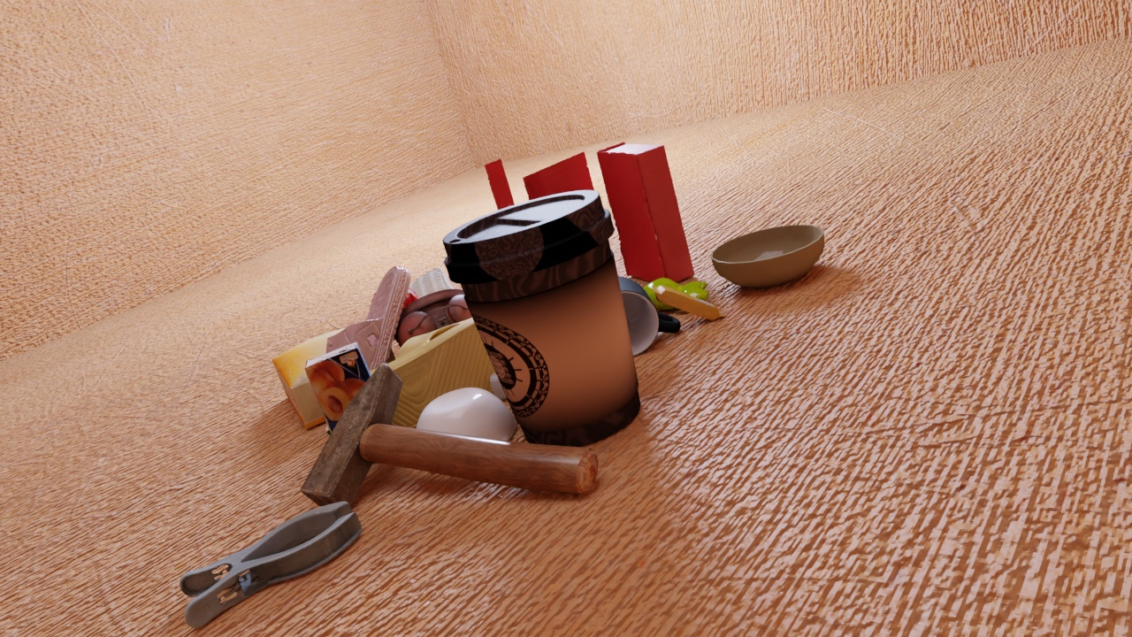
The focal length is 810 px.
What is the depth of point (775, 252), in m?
1.083
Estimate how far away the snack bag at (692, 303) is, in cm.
102.3
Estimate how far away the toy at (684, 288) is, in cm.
111.7
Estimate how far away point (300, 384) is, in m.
1.123
